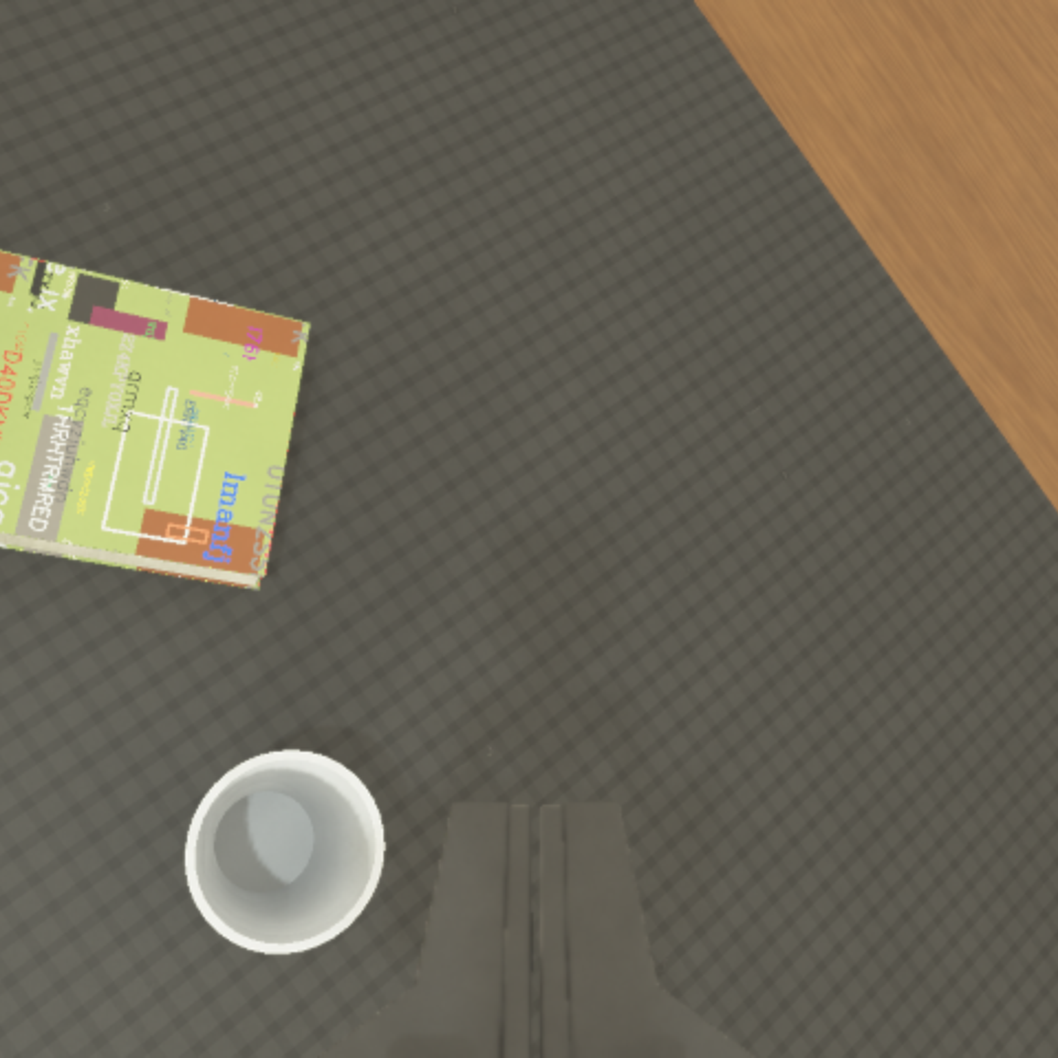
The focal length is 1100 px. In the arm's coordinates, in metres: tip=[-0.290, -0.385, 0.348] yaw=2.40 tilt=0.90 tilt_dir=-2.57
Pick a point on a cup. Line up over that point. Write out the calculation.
Cup: at (285, 851)
Going straight down, the gripper lands at: (252, 818)
Offset right in the picture ≈ 0.015 m
Offset up in the picture ≈ -0.013 m
Picture right, in the arm's axes = (cos(yaw), sin(yaw)) = (cos(2.40), sin(2.40)) = (-0.737, 0.675)
Picture up, in the arm's axes = (-sin(yaw), cos(yaw)) = (-0.675, -0.737)
Move = offset right × picture right + offset up × picture up = 0.015 × (-0.737, 0.675) + (-0.013) × (-0.675, -0.737) = (-0.002, 0.020) m
New position = tip + move = (-0.290, -0.385) + (-0.002, 0.020) = (-0.292, -0.365) m
Distance to move = √((-0.002)² + 0.020²) = 0.02010 m
Lined up to begin with (within 0.02 m)? 0.02010 ≥ 0.02, so no
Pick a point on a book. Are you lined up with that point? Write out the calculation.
Book: at (60, 413)
Going straight down, the gripper lands at: (252, 818)
Offset right in the picture ≈ -0.086 m
Offset up in the picture ≈ 0.160 m
Picture right, in the arm's axes = (cos(yaw), sin(yaw)) = (cos(2.40), sin(2.40)) = (-0.737, 0.675)
Picture up, in the arm's axes = (-sin(yaw), cos(yaw)) = (-0.675, -0.737)
Move = offset right × picture right + offset up × picture up = -0.086 × (-0.737, 0.675) + 0.160 × (-0.675, -0.737) = (-0.045, -0.176) m
New position = tip + move = (-0.290, -0.385) + (-0.045, -0.176) = (-0.335, -0.561) m
Distance to move = √((-0.045)² + (-0.176)²) = 0.182 m
Lined up (within 0.02 m)? 0.182 ≥ 0.02, so no
